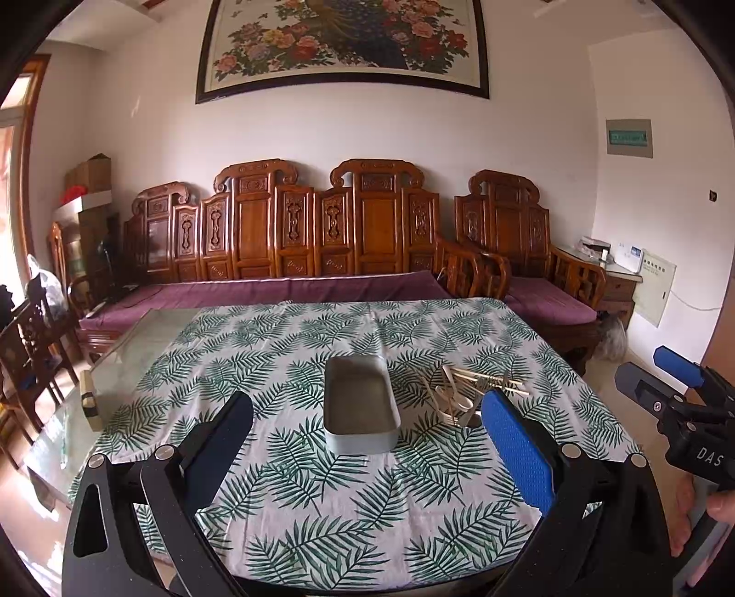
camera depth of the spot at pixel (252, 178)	138 centimetres
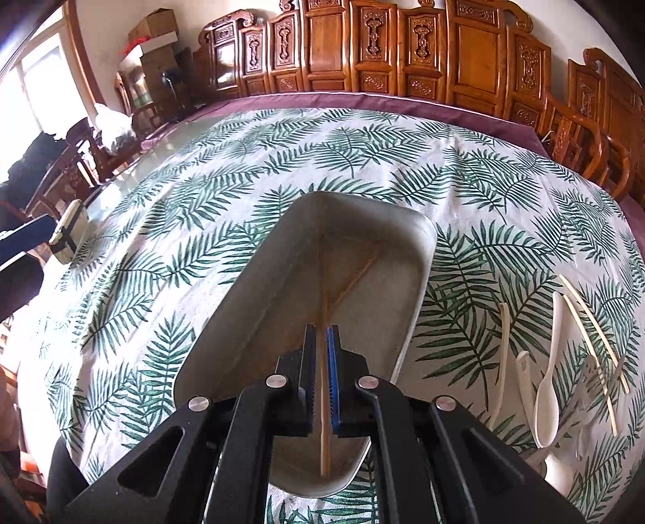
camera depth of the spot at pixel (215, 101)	128 centimetres
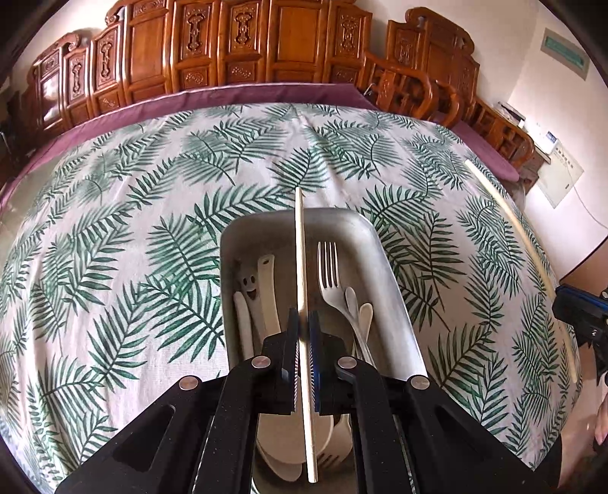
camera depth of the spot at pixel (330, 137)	36 centimetres
